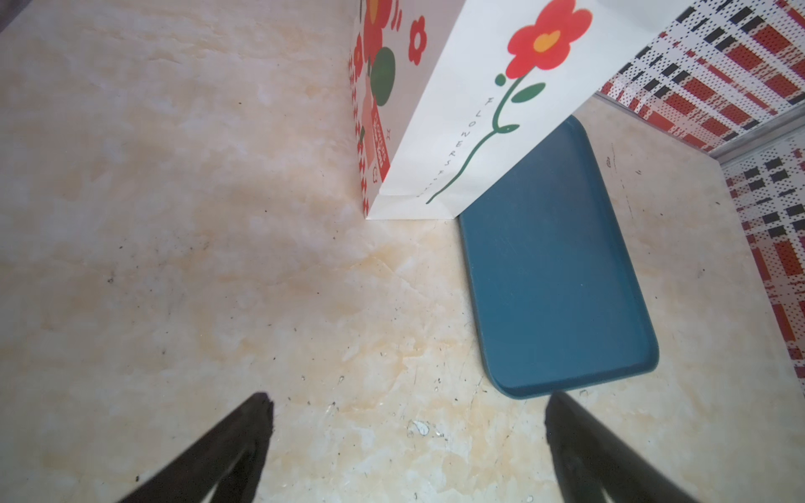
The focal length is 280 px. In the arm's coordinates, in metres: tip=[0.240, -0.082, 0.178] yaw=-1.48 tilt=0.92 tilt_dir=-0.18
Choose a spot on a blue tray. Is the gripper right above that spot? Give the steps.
Blue tray: at (566, 332)
Spot straight below the gripper: (338, 391)
Error right in the image ≈ 0.261 m
Error up in the image ≈ 0.056 m
Image right, in the arm's axes = (cos(yaw), sin(yaw)) = (cos(-1.48), sin(-1.48)) = (0.091, -0.996)
Image up, in the arm's axes = (-sin(yaw), cos(yaw)) = (0.996, 0.091)
Move = error right · image right + error up · image up = 0.261 · (0.091, -0.996) + 0.056 · (0.996, 0.091) = (0.080, -0.255) m
Target = tip + move = (0.240, -0.082) + (0.080, -0.255) = (0.320, -0.337) m
Length of the move = √(0.080² + (-0.255)²) = 0.267 m
Lined up (within 0.02 m)? 0.267 ≥ 0.02, so no
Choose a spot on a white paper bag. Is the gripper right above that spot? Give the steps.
White paper bag: at (471, 76)
Spot straight below the gripper: (338, 391)
Error right in the image ≈ 0.033 m
Error up in the image ≈ 0.151 m
Image right, in the arm's axes = (cos(yaw), sin(yaw)) = (cos(-1.48), sin(-1.48)) = (0.091, -0.996)
Image up, in the arm's axes = (-sin(yaw), cos(yaw)) = (0.996, 0.091)
Move = error right · image right + error up · image up = 0.033 · (0.091, -0.996) + 0.151 · (0.996, 0.091) = (0.153, -0.019) m
Target = tip + move = (0.240, -0.082) + (0.153, -0.019) = (0.393, -0.101) m
Length of the move = √(0.153² + (-0.019)²) = 0.154 m
Lined up (within 0.02 m)? 0.154 ≥ 0.02, so no
